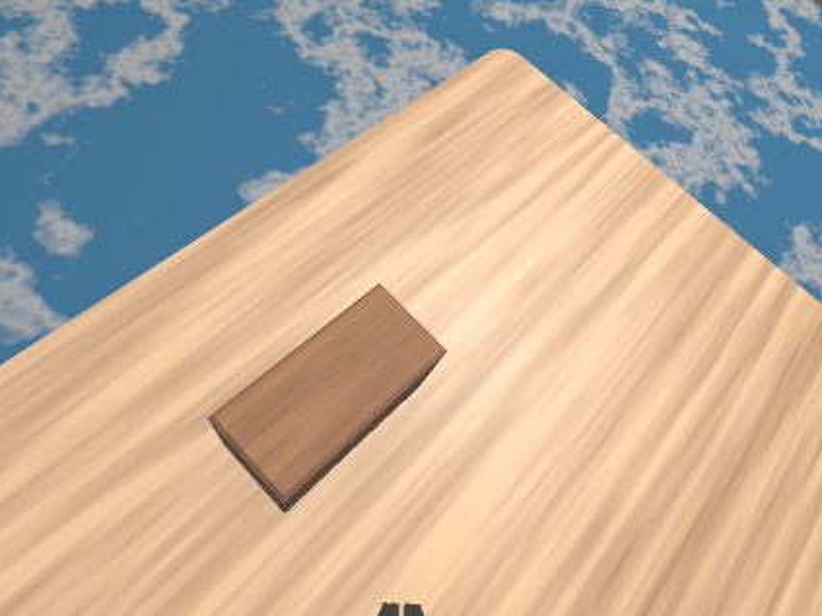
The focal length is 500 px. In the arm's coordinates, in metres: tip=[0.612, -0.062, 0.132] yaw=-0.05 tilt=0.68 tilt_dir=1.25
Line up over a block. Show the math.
Block: pixel (327, 395)
Where the gripper would land if lowered straight down: (363, 592)
Offset right in the picture ≈ -0.016 m
Offset up in the picture ≈ 0.047 m
Picture right, in the arm's axes = (cos(yaw), sin(yaw)) = (cos(-0.05), sin(-0.05)) = (0.999, -0.050)
Picture up, in the arm's axes = (-sin(yaw), cos(yaw)) = (0.050, 0.999)
Move = offset right × picture right + offset up × picture up = -0.016 × (0.999, -0.050) + 0.047 × (0.050, 0.999) = (-0.014, 0.048) m
New position = tip + move = (0.612, -0.062) + (-0.014, 0.048) = (0.598, -0.014) m
Length of the move = √((-0.014)² + 0.048²) = 0.050 m
Lined up to begin with (within 0.02 m)? 0.050 ≥ 0.02, so no
